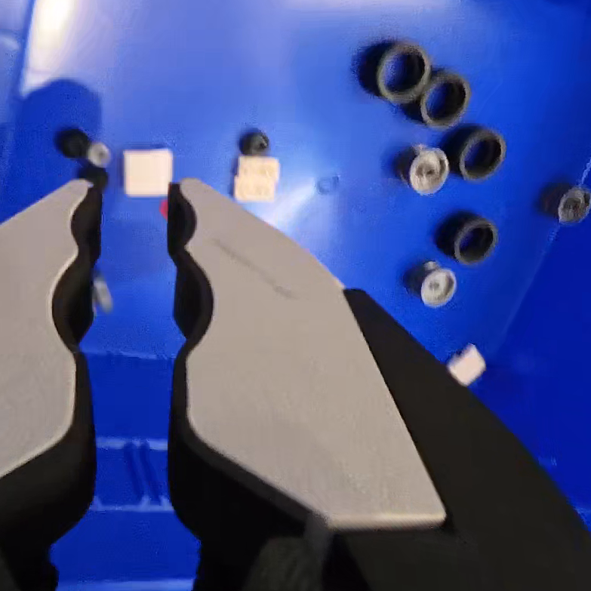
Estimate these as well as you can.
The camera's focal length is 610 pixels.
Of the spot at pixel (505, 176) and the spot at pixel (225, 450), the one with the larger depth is the spot at pixel (505, 176).
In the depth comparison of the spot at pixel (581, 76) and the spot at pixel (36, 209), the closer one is the spot at pixel (36, 209).
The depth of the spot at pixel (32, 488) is 7 cm.
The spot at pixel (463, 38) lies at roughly 25 cm from the camera.
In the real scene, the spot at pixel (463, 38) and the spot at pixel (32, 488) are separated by 24 cm, point to point.
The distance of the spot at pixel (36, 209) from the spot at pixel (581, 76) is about 26 cm.
